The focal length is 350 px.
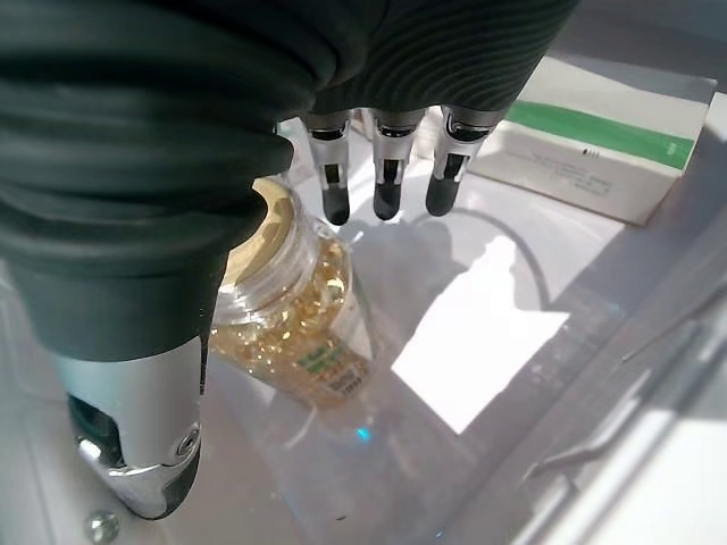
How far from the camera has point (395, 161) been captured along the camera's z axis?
14.1 cm

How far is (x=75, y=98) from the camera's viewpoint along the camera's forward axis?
0.040 m

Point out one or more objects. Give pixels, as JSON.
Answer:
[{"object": "bottle", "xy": [298, 304]}]

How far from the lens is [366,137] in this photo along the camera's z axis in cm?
25.0

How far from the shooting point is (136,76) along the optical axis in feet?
0.134

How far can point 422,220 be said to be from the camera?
212 mm

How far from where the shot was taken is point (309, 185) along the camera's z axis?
251 millimetres

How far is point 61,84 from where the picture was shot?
0.039 metres
